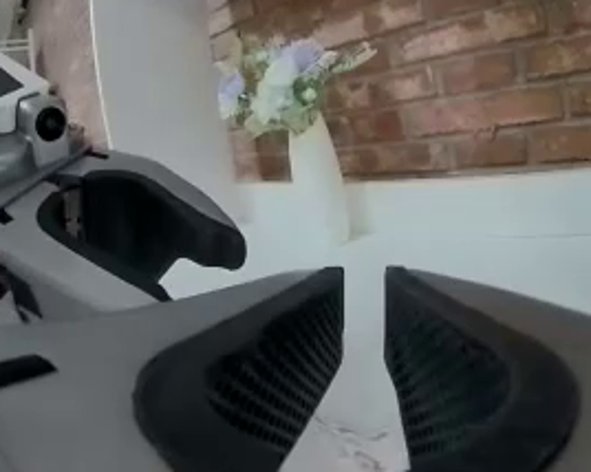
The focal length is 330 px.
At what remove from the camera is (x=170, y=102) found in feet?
2.01

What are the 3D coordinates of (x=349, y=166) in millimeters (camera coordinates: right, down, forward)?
(100, -127, 614)

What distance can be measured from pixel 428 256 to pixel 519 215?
0.13 meters

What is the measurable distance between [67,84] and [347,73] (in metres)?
2.12

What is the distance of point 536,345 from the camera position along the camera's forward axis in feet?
0.22

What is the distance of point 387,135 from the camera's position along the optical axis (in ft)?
1.75

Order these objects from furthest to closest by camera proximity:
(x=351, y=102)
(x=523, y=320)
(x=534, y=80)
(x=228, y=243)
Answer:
(x=351, y=102) → (x=534, y=80) → (x=228, y=243) → (x=523, y=320)

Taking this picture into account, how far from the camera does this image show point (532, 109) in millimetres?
358

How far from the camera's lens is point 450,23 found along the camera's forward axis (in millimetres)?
371

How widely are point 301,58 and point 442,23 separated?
226mm

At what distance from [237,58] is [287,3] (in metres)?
0.23

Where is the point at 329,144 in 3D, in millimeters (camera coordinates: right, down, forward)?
(48, -132, 479)

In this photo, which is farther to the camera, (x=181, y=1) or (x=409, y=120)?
(x=181, y=1)

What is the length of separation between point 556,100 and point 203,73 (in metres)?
0.66

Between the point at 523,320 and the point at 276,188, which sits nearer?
the point at 523,320

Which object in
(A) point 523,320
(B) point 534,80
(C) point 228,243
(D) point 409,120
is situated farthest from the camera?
(D) point 409,120

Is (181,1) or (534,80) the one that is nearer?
(534,80)

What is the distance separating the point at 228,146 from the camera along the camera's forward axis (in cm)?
72.9

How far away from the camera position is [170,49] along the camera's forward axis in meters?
0.58

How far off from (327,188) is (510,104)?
295mm

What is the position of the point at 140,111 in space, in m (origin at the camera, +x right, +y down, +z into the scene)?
(-0.293, -0.207, 0.573)

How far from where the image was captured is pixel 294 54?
1.228ft

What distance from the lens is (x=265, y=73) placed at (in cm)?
39.8
